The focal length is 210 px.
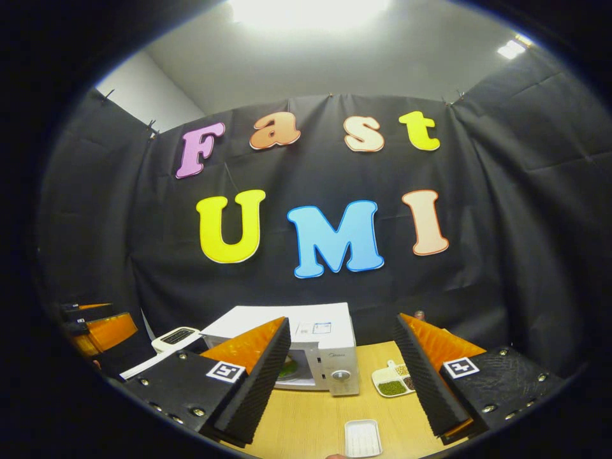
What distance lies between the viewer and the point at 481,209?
638 mm

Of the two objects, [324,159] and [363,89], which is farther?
[363,89]

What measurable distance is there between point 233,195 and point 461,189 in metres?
0.981

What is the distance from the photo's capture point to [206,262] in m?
0.729

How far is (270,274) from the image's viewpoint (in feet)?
2.420

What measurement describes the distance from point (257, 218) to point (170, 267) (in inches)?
19.20

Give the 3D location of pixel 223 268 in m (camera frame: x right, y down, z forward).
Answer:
(-0.324, 0.164, 0.730)

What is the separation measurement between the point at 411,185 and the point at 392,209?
0.154 metres

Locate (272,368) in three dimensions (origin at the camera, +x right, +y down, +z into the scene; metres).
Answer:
(-0.024, 0.092, 0.092)

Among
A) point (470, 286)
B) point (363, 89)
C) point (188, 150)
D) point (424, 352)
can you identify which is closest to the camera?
point (424, 352)

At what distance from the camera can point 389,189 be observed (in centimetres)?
75.9

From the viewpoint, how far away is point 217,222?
29.09 inches

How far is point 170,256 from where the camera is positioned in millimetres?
744

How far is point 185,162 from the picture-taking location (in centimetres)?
77.7

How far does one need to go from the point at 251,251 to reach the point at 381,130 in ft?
2.657

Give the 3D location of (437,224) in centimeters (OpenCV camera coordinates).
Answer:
(53.9, -2.8, 71.3)

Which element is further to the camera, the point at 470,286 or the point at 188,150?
the point at 188,150

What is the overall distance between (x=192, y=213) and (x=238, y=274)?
13.58 inches

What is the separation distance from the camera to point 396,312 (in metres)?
0.679

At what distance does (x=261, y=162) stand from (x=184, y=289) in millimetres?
685

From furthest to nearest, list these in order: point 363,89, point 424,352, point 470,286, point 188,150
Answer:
point 363,89 > point 188,150 > point 470,286 > point 424,352

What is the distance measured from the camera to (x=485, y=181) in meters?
0.628
